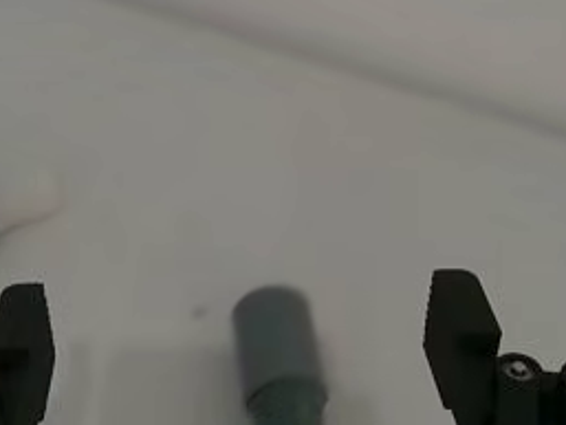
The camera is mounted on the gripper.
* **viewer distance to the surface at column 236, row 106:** 15.6 in
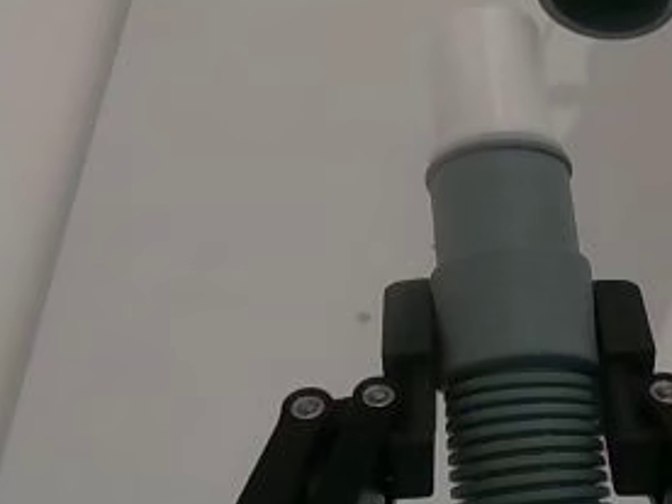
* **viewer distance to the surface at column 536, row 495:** 5.4 in
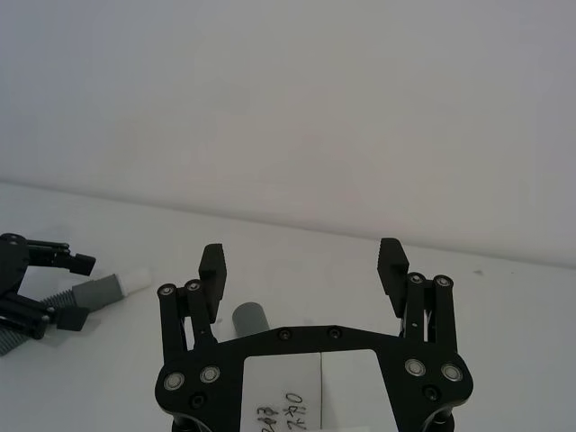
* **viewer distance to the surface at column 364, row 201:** 16.6 in
